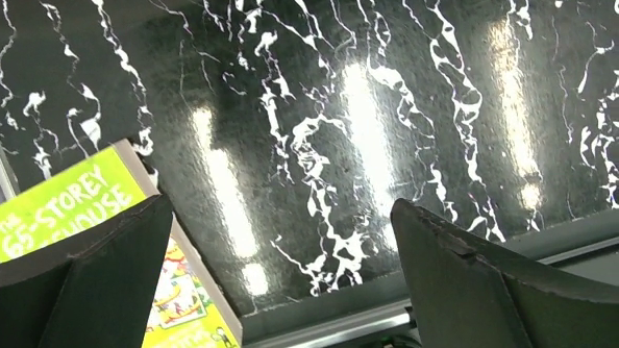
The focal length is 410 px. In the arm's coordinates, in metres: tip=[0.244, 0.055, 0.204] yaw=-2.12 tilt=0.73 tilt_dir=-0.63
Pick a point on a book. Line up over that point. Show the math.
Book: pixel (194, 328)
Going straight down, the gripper lands at: (267, 146)
Error right in the picture ≈ -0.060 m
Error up in the picture ≈ -0.149 m
Picture right, in the arm's axes = (cos(yaw), sin(yaw)) = (cos(-2.12), sin(-2.12)) = (-0.522, -0.853)
Picture up, in the arm's axes = (-sin(yaw), cos(yaw)) = (0.853, -0.522)
Move = error right × picture right + error up × picture up = -0.060 × (-0.522, -0.853) + (-0.149) × (0.853, -0.522) = (-0.096, 0.129) m
New position = tip + move = (0.244, 0.055) + (-0.096, 0.129) = (0.148, 0.184) m
Distance to move = √((-0.096)² + 0.129²) = 0.161 m
Lined up before the move (within 0.02 m)? 0.161 ≥ 0.02, so no
